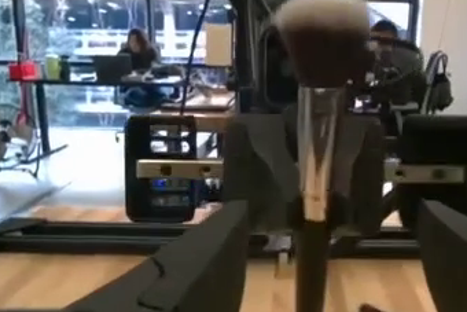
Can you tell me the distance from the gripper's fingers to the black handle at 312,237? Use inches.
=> 2.1in
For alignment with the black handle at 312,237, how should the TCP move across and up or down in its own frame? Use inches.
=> left by 0.2in, down by 1.2in
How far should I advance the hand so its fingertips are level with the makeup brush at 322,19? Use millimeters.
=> 46mm
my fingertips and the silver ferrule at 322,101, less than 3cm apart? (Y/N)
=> N
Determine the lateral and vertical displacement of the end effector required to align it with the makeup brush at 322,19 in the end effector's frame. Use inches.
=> left by 0.1in, up by 1.8in
